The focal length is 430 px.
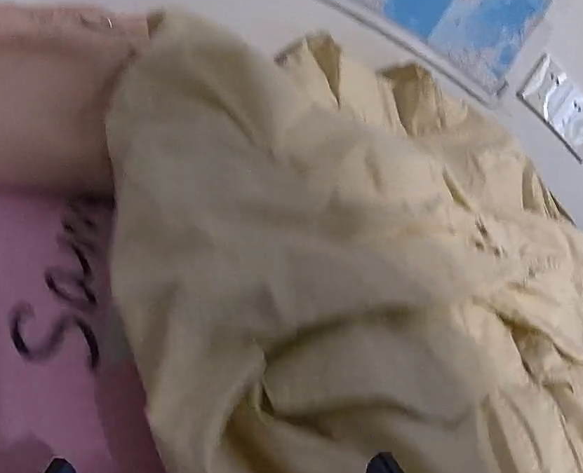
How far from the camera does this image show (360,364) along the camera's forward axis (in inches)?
5.93

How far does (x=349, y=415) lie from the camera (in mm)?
139

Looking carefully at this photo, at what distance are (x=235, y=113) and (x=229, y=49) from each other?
46 mm

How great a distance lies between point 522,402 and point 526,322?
9.3 cm

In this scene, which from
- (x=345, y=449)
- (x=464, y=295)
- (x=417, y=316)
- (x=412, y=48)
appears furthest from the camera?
(x=412, y=48)

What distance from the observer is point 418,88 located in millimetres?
458

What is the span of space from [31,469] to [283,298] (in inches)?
4.22

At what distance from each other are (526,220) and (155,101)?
1.294 feet

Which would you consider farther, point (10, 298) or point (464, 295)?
point (464, 295)

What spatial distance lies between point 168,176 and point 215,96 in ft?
0.202

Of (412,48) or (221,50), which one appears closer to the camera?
(221,50)

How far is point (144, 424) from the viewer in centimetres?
14.4

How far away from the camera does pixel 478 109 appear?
1.807ft

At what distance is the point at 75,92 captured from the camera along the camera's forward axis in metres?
0.217

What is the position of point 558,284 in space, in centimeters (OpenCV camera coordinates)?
(29.2, 3.2, 40.6)

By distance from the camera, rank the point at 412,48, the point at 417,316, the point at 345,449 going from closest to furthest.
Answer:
the point at 345,449, the point at 417,316, the point at 412,48

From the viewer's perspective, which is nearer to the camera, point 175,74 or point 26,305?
point 26,305

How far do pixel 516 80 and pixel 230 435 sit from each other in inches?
23.68

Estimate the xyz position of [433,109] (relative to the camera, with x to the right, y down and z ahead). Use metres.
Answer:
(0.160, -0.148, 0.457)

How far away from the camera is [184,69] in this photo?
8.63 inches

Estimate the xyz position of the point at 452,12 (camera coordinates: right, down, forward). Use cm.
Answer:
(19.6, -27.3, 44.1)

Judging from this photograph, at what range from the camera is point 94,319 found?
0.553 ft

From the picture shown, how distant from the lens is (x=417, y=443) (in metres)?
0.142
